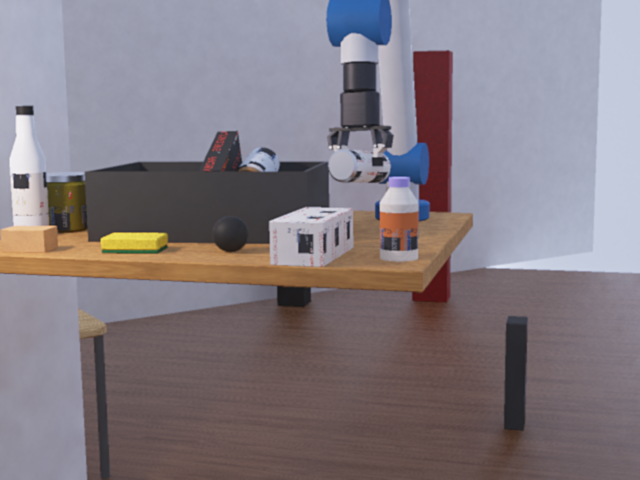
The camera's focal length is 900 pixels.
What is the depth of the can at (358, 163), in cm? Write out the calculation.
Actual size ≈ 5.0 cm
Edge pixels: (357, 182), (360, 151)
Apparent size = √((360 - 357)² + (182 - 151)²) = 31 px
Depth = focal length × actual size / apparent size = 900 × 5.0 / 31 = 145.2 cm
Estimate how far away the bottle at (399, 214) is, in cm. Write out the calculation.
Actual size ≈ 12.1 cm
Edge pixels: (399, 177), (399, 260)
Apparent size = 260 - 177 = 83 px
Depth = focal length × actual size / apparent size = 900 × 12.1 / 83 = 131.2 cm
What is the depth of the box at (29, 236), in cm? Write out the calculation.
Actual size ≈ 4.1 cm
Edge pixels: (29, 226), (29, 252)
Apparent size = 252 - 226 = 26 px
Depth = focal length × actual size / apparent size = 900 × 4.1 / 26 = 141.9 cm
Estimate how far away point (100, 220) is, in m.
1.520
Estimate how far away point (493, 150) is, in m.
5.830
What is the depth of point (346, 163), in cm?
143.3
